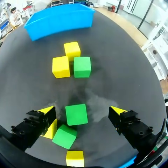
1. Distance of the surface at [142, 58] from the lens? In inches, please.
6.9
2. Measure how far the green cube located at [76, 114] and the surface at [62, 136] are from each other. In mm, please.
41
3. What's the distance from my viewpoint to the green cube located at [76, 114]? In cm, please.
9.7
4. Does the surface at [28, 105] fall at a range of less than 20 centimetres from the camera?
Yes.
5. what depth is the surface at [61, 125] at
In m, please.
0.118
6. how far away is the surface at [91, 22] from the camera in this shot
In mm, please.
189
